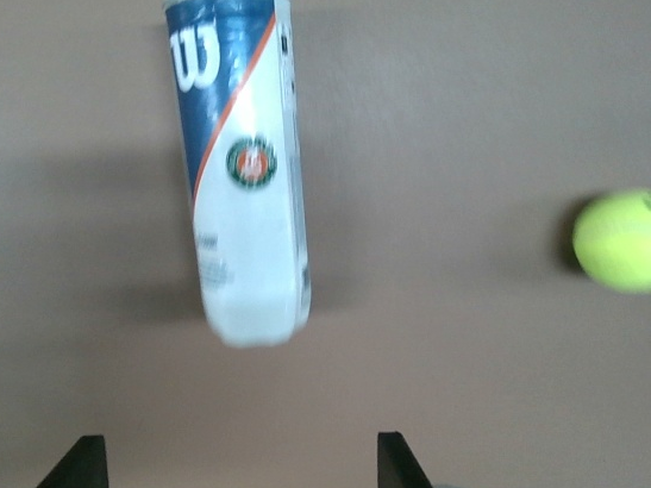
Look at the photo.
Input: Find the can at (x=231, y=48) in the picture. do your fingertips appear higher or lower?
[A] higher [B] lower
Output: B
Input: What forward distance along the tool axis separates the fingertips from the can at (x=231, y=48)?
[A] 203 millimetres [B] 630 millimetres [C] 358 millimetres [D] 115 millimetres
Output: D
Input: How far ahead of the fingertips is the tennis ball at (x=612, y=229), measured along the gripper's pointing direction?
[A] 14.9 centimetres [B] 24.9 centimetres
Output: A
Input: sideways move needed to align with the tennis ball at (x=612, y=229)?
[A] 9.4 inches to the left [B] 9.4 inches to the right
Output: B
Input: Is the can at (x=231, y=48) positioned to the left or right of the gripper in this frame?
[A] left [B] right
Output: A
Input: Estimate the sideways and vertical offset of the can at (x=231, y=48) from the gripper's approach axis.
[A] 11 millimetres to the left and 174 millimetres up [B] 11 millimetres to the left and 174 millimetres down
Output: A
